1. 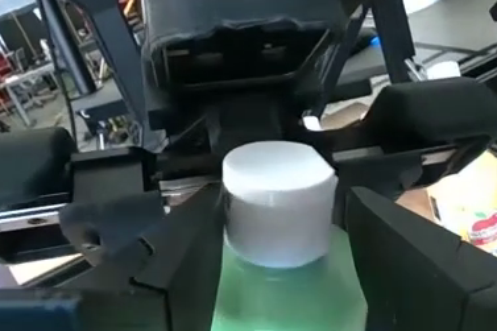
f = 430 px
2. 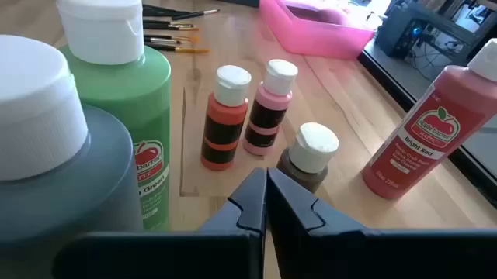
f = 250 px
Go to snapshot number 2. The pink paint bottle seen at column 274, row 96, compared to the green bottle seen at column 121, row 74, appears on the right side in the image.
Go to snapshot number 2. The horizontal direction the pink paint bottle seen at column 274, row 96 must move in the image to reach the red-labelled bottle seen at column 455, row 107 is right.
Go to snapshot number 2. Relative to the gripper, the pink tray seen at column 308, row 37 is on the right.
